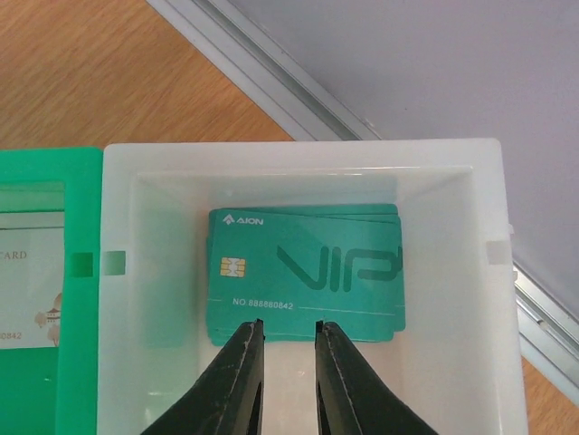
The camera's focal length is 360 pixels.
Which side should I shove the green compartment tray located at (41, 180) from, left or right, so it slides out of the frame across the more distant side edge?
Left.
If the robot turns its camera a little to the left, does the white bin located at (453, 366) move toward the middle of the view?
No.
